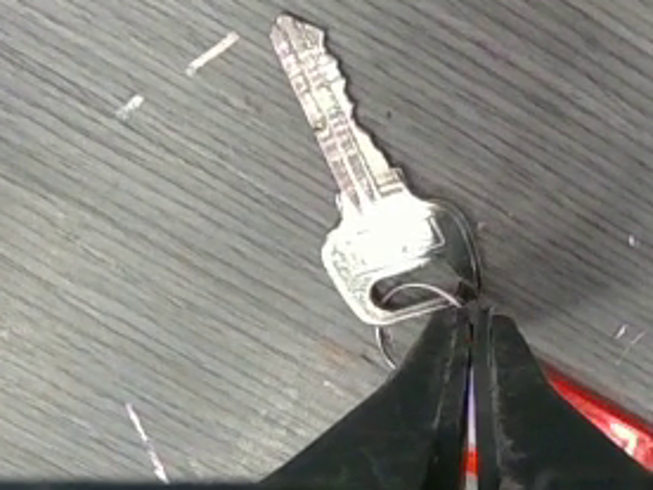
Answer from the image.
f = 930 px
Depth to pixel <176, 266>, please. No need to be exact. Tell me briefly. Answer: Its depth is about 17 centimeters.
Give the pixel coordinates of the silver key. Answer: <360, 176>
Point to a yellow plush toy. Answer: I don't see the yellow plush toy anywhere in the frame.
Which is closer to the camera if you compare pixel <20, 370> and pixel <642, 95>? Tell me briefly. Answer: Pixel <642, 95> is closer to the camera.
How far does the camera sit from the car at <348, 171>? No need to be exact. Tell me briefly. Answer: I can't see the car here.
